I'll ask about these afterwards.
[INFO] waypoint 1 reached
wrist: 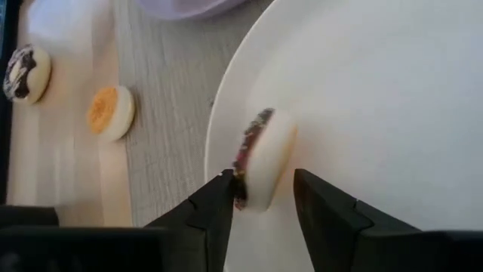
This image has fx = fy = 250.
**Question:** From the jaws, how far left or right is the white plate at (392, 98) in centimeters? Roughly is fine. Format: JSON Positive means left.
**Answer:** {"left_cm": -6}

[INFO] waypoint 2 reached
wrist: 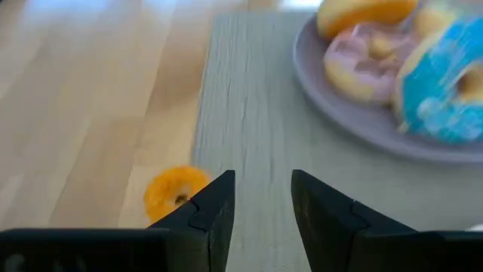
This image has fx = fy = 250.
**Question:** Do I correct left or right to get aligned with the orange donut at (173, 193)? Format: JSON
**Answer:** {"estimate": "left"}

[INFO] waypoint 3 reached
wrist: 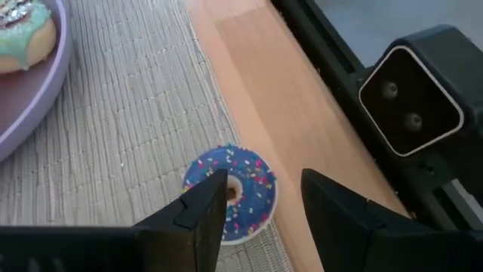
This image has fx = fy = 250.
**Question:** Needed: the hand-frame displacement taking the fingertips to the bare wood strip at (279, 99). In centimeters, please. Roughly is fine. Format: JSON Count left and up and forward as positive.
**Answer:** {"left_cm": -1, "up_cm": 2, "forward_cm": 7}

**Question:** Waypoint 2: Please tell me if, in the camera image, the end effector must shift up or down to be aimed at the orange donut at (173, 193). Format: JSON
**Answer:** {"estimate": "down"}

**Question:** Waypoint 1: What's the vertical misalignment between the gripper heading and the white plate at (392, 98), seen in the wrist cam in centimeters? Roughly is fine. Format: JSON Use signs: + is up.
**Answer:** {"up_cm": 3}

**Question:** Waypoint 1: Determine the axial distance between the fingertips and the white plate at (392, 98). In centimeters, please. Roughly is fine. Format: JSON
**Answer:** {"estimate_cm": 2}

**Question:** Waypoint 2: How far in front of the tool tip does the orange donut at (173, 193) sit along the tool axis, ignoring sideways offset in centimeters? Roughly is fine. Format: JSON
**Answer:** {"estimate_cm": 4}

